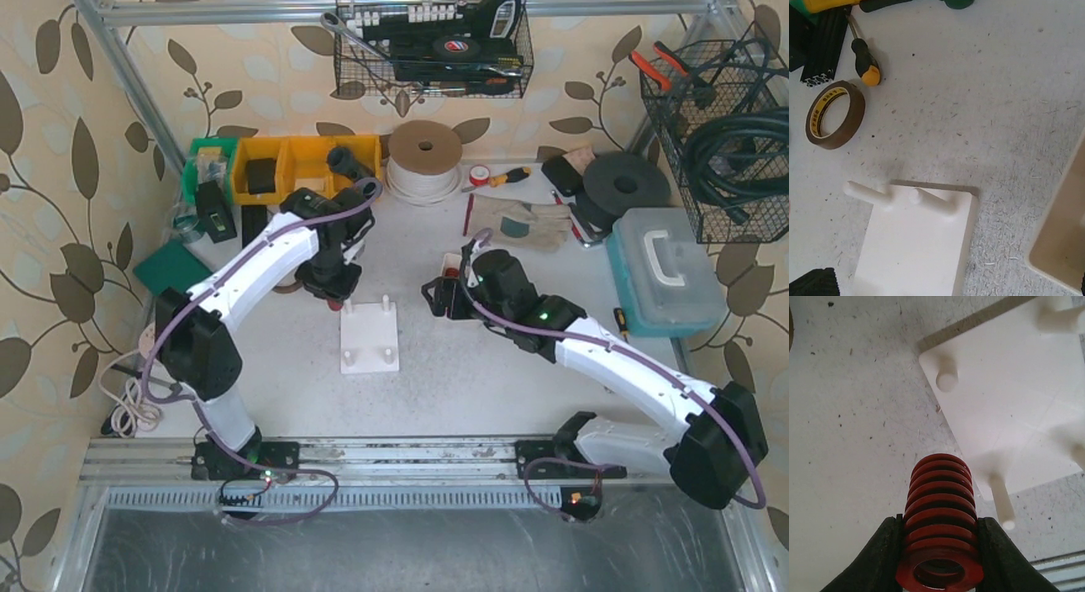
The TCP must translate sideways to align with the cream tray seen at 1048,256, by 6.5 cm to the right.
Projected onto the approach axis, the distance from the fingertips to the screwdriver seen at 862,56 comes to 37.7 cm.
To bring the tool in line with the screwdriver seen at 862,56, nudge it left.
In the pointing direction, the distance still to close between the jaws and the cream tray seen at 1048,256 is 9.4 cm.
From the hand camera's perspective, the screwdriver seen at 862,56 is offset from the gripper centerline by 3.1 cm up.
